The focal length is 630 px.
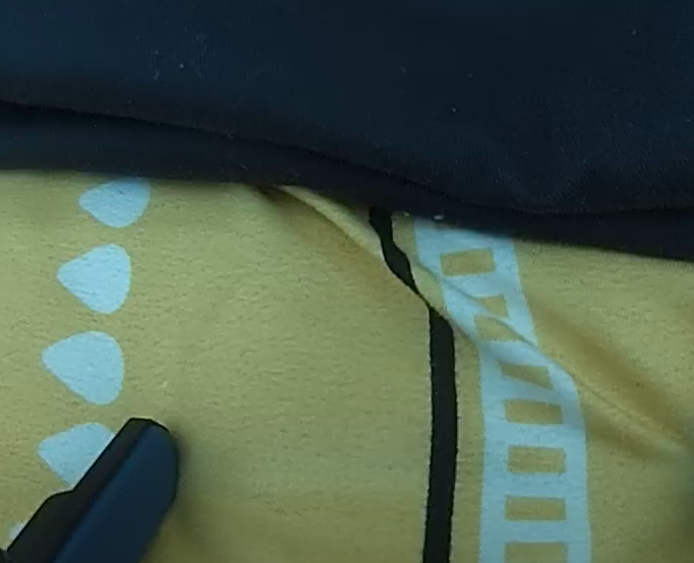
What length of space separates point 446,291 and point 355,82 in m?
0.04

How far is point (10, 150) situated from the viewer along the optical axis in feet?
0.43

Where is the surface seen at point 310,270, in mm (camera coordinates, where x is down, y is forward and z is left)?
(-2, 112, 6)

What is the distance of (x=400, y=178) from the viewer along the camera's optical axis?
108 millimetres

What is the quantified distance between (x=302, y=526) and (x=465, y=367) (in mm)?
36

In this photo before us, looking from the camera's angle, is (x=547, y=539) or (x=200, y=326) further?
(x=200, y=326)

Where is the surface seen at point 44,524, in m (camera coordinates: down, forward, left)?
(0.033, 0.075, 0.043)

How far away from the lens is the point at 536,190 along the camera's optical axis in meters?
0.10

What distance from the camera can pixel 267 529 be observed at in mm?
92

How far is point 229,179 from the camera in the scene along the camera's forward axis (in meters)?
0.12

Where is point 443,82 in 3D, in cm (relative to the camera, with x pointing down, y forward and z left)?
(-3.4, 10.3, -1.6)

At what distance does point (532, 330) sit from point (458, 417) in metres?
0.02

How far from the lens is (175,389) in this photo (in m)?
0.11

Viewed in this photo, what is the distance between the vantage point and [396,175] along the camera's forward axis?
0.339 ft

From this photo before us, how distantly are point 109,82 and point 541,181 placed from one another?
0.08 meters

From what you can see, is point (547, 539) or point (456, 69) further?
point (456, 69)

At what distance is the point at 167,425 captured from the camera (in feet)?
0.34

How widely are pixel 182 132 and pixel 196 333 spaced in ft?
0.13

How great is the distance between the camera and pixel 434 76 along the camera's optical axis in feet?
0.34

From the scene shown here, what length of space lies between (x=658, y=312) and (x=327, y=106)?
0.215 feet
